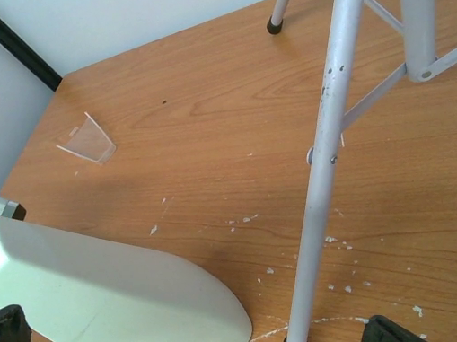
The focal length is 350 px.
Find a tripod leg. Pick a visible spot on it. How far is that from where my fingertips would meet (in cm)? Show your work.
Where the fingertips would meet: at (196, 325), depth ≈ 9.6 cm
Tripod leg: at (347, 5), depth ≈ 16.3 cm
Ahead = object depth − fingertip depth = 16.3 − 9.6 = 6.7 cm
Right of the fingertips ≈ 7.2 cm
Down from the fingertips ≈ -12.6 cm
Straight-line distance = √(ahead² + right² + down²) = √(6.7² + 7.2² + (-12.6)²) = 16.0 cm
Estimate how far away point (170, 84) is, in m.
0.54
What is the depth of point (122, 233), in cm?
42.6
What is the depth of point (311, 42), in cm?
41.7
